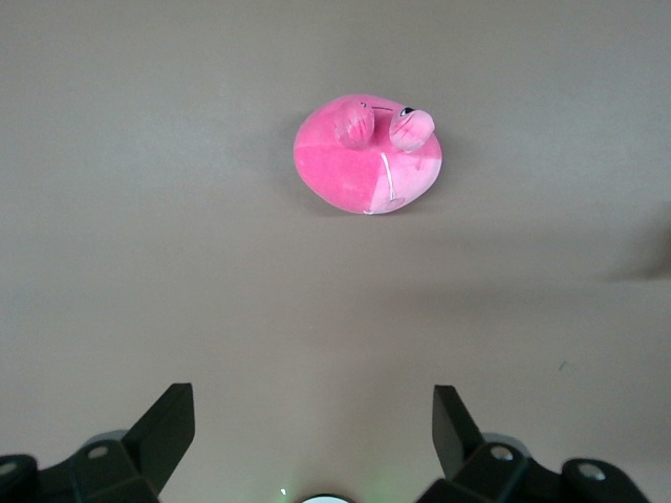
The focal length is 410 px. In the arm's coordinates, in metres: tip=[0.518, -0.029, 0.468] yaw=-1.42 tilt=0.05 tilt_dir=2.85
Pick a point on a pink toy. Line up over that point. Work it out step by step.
Pink toy: pixel (367, 154)
Spot straight below the gripper: (339, 254)
Gap right in the image ≈ 0.039 m
Gap up in the image ≈ 0.136 m
Image right, in the arm's axes = (cos(yaw), sin(yaw)) = (cos(-1.42), sin(-1.42)) = (0.150, -0.989)
Image up, in the arm's axes = (-sin(yaw), cos(yaw)) = (0.989, 0.150)
Move = gap right * image right + gap up * image up = 0.039 * (0.150, -0.989) + 0.136 * (0.989, 0.150) = (0.140, -0.018) m
Goal = tip + move = (0.518, -0.029) + (0.140, -0.018) = (0.658, -0.047) m
Length of the move = sqrt(0.140^2 + (-0.018)^2) = 0.141 m
Lined up before the move (within 0.02 m)? 0.141 >= 0.02, so no
